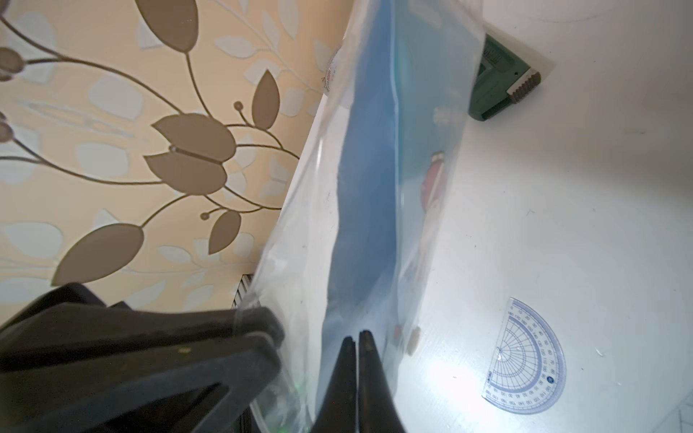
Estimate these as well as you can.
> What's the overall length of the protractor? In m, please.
0.078 m
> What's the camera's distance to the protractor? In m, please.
0.202 m
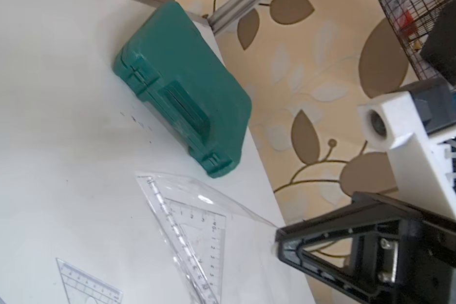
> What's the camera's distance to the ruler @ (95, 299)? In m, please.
0.330 m
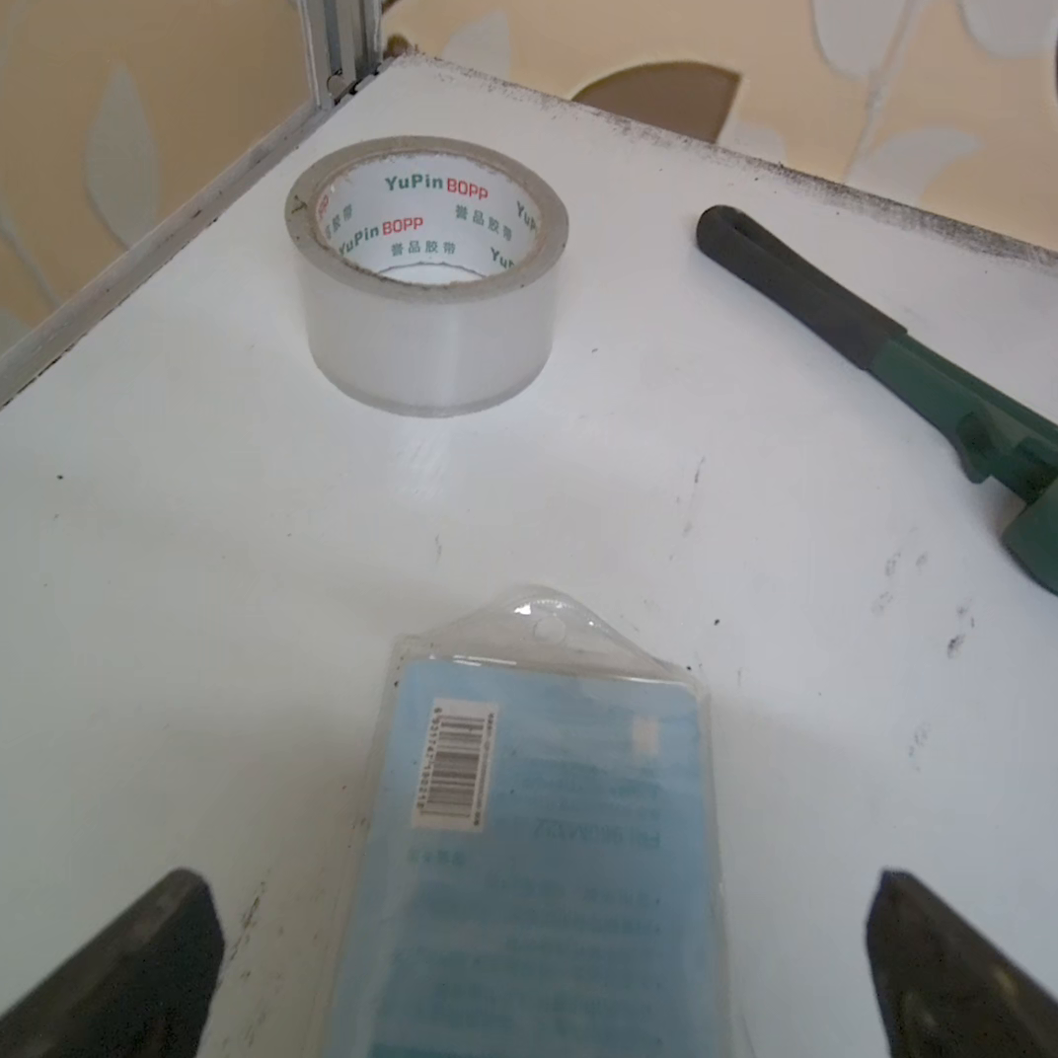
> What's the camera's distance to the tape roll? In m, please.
0.274 m
